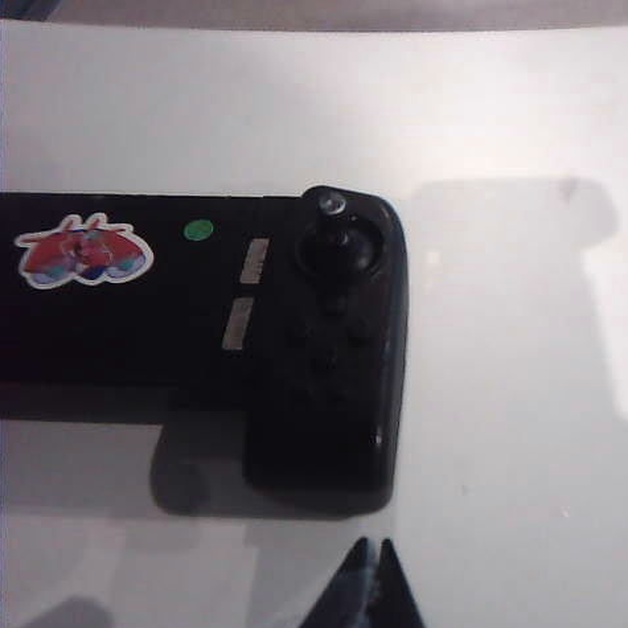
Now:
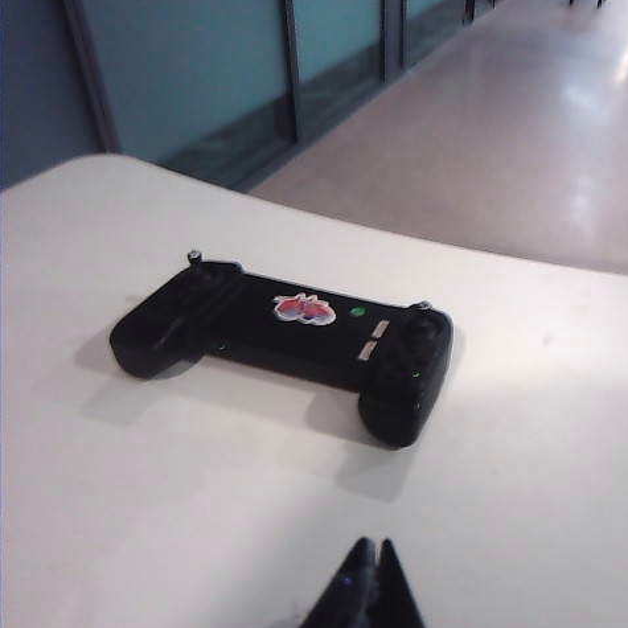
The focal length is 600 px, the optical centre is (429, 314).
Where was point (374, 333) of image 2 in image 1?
[244, 278]
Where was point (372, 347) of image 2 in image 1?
[246, 312]
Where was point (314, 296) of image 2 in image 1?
[98, 217]
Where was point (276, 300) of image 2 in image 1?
[21, 247]
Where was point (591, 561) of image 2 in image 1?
out of view
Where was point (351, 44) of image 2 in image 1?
out of view
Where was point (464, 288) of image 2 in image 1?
[393, 116]
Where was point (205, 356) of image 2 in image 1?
out of view
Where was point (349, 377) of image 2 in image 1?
[216, 394]
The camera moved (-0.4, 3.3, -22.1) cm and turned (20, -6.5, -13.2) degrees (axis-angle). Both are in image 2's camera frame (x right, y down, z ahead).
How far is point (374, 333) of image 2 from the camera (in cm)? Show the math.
Same point in image 1: (244, 278)
Lens distortion: small
Without the rotation = (244, 278) rotated by (-20, 6.5, 13.2) degrees = (301, 454)
Parallax in y = 454 - 333 = 121 px
Pixels from centre = 454 - 314 = 140 px
Depth = (focal length · move down - pixels from centre · move ahead) / parallax = (600 · 3.3 - 140 · (-22.1)) / 121 = (1980 - (-3094)) / 121 = 5074 / 121 = 41.9 cm
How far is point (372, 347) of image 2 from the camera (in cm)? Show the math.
Same point in image 1: (246, 312)
Lens distortion: small
Without the rotation = (246, 312) rotated by (-20, 6.5, 13.2) degrees = (292, 489)
Parallax in y = 489 - 347 = 142 px
Pixels from centre = 489 - 314 = 175 px
Depth = (focal length · move down - pixels from centre · move ahead) / parallax = (600 · 3.3 - 175 · (-22.1)) / 142 = (1980 - (-3867.5)) / 142 = 5847.5 / 142 = 41.2 cm
